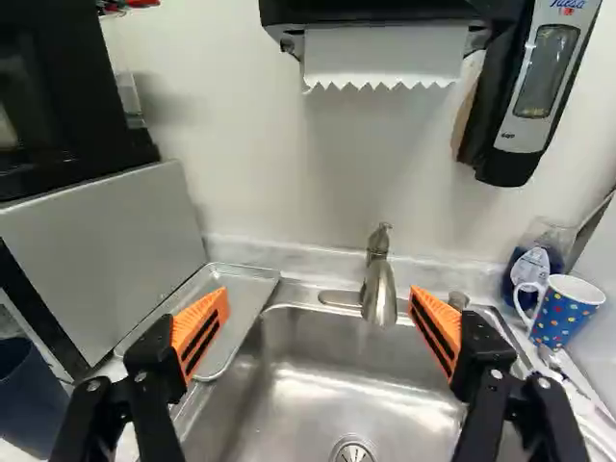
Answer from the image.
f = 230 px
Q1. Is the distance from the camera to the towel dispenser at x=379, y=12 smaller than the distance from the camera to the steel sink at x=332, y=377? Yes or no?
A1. Yes

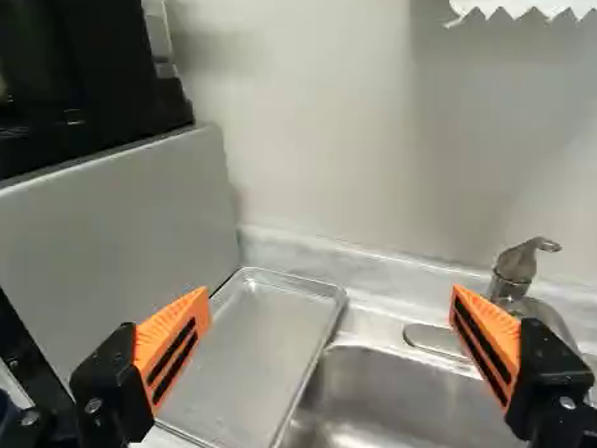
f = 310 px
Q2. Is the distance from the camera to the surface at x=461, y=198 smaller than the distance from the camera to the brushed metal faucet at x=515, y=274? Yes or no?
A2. No

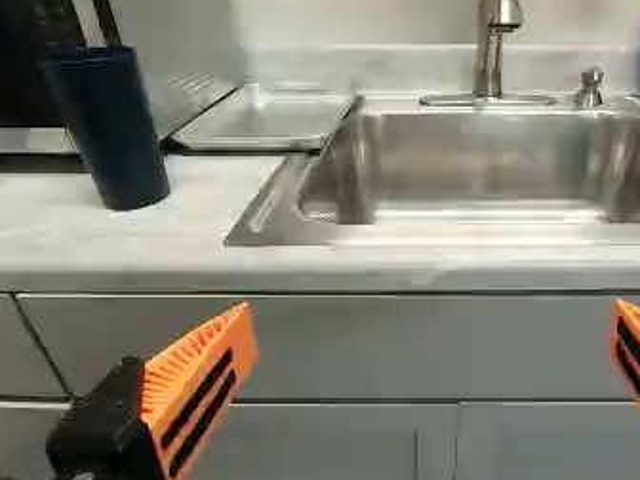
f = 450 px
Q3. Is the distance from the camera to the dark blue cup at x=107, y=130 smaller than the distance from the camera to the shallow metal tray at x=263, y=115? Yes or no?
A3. Yes

